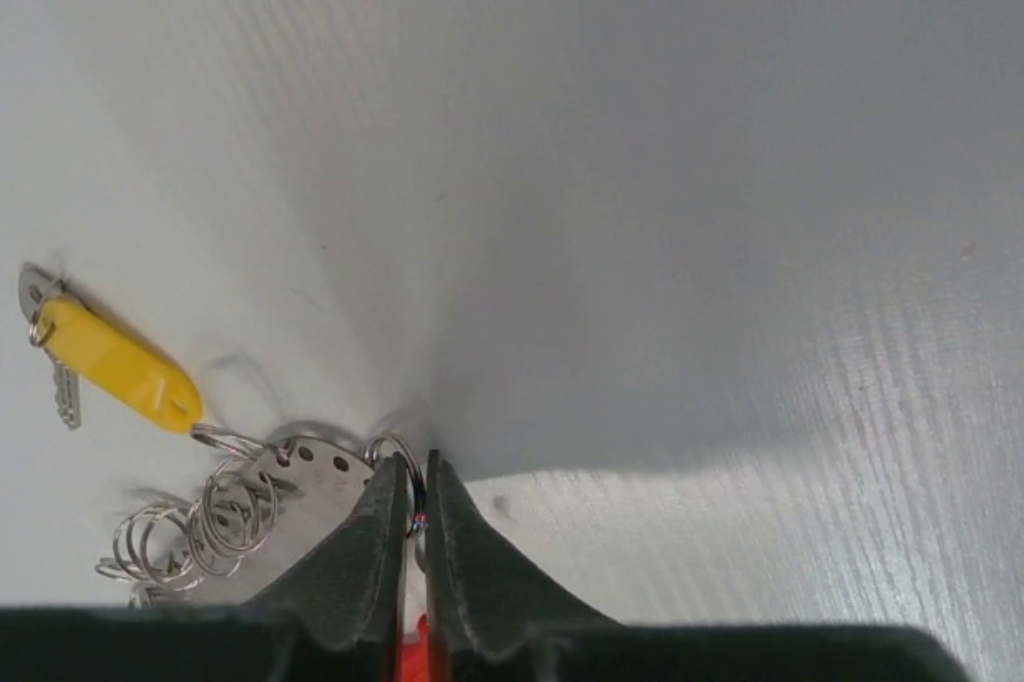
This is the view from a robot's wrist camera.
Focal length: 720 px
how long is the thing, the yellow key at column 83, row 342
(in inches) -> 2 inches
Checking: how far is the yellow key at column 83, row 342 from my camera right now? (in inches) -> 7 inches
